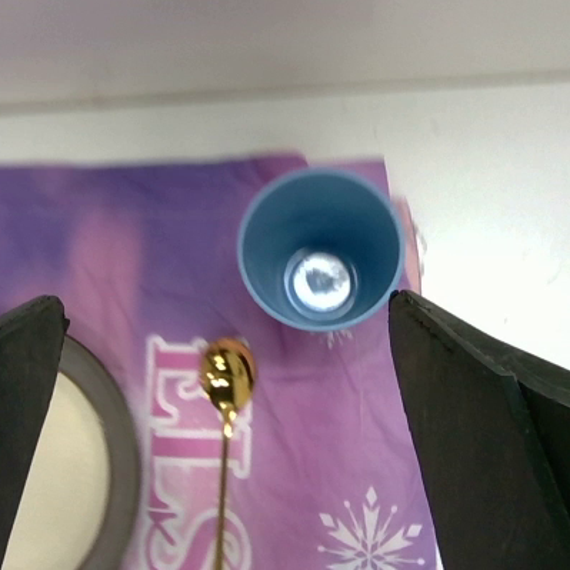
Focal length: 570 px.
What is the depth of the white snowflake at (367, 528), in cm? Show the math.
Physical size ≈ 6.2 cm
Edge pixels: (326, 528), (422, 528)
Apparent size = 422 − 326 = 96 px
Depth = focal length × physical size / apparent size = 570 × 6.2 / 96 = 36.8 cm
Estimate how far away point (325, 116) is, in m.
0.453
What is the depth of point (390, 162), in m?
0.436
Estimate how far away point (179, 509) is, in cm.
38.4
